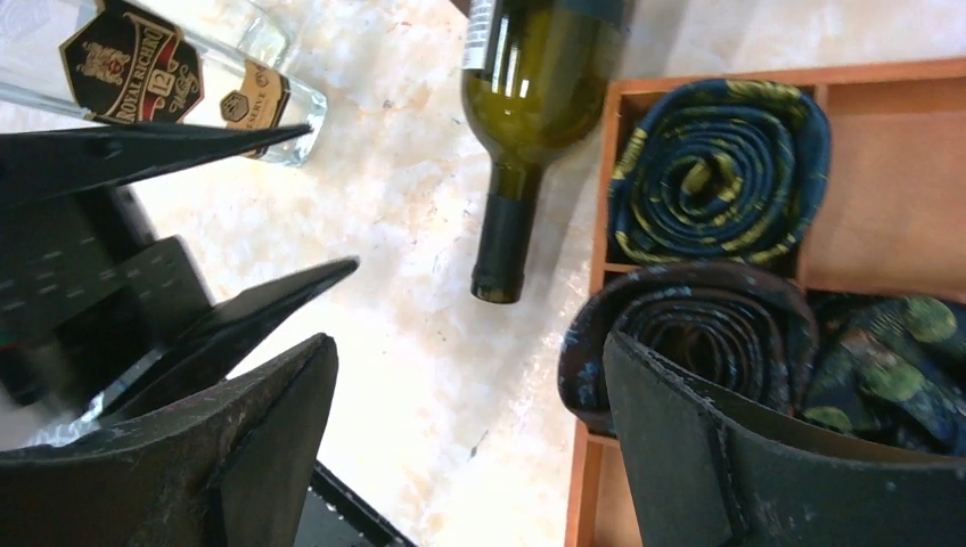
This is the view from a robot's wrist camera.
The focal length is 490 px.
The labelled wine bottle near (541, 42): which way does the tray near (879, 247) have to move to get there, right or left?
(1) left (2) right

(1)

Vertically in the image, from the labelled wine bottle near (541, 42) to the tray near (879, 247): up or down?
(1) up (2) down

(2)

